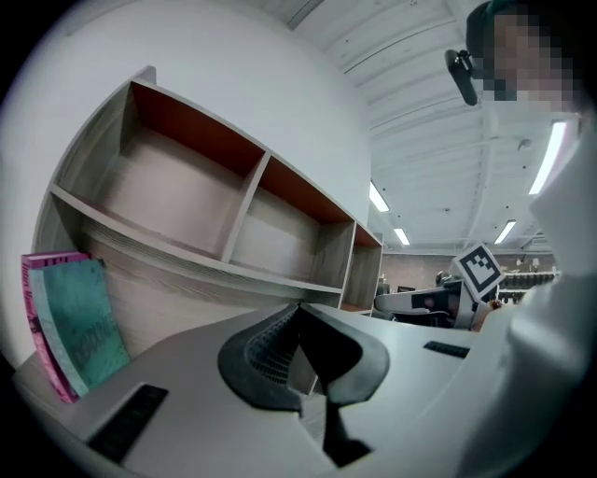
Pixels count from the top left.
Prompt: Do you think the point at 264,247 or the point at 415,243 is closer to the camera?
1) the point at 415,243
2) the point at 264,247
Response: 2

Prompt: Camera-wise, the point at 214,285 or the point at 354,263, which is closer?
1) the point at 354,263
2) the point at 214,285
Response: 2

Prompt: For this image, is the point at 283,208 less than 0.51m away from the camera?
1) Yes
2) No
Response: 1

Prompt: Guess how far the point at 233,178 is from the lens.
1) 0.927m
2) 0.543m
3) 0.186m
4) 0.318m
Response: 4

